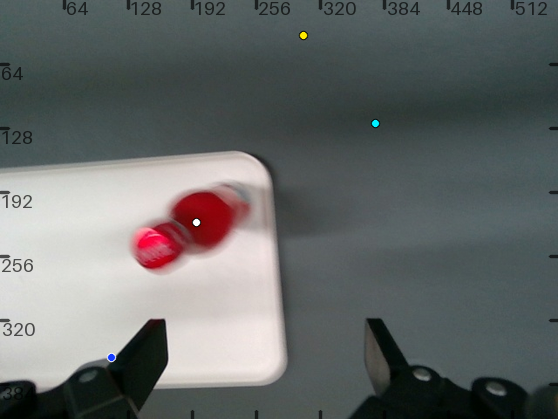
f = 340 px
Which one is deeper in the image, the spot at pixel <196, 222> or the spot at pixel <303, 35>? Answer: the spot at pixel <303, 35>
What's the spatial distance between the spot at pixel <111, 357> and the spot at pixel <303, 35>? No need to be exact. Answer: Roughly 17 inches.
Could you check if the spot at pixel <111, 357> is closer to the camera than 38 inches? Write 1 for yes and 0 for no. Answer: 1
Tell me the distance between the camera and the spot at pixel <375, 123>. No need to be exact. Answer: Estimated at 14 inches.
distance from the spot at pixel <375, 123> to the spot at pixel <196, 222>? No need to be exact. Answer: About 9 inches apart.
